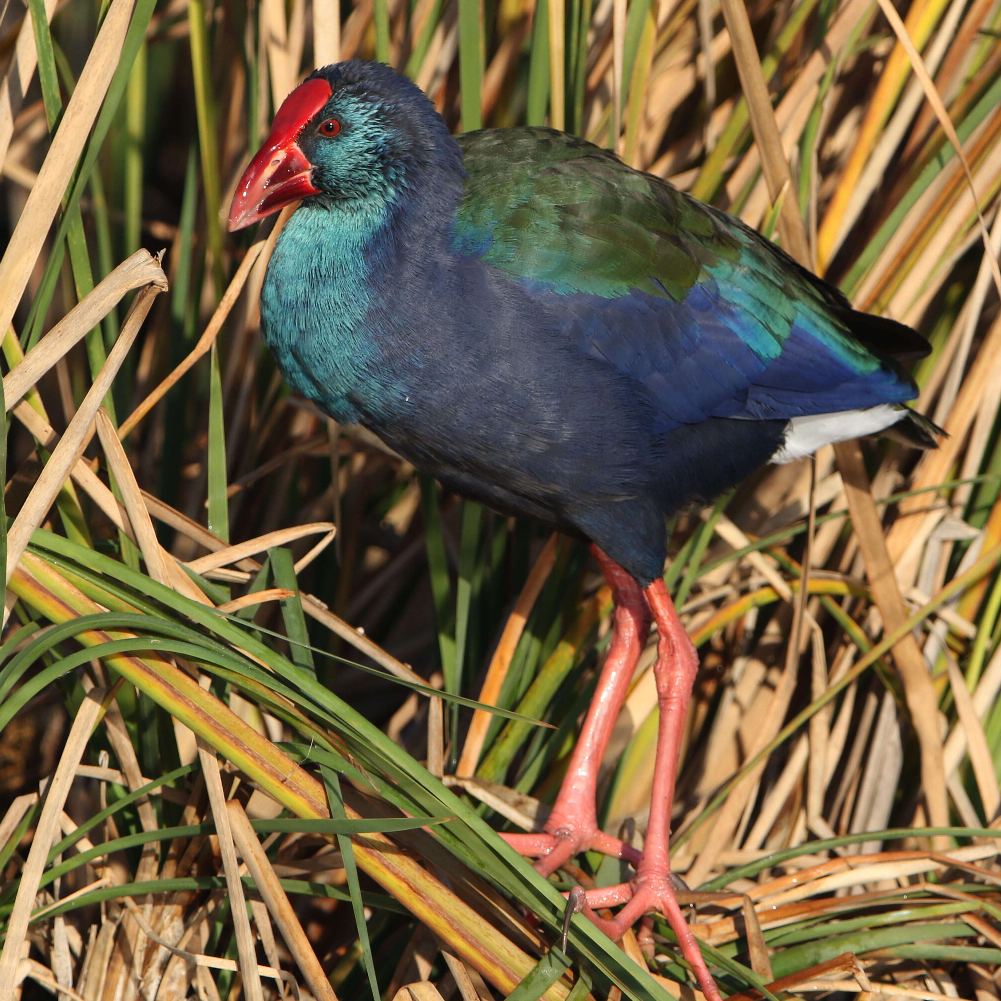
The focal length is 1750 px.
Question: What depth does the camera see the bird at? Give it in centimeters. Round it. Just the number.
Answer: 67

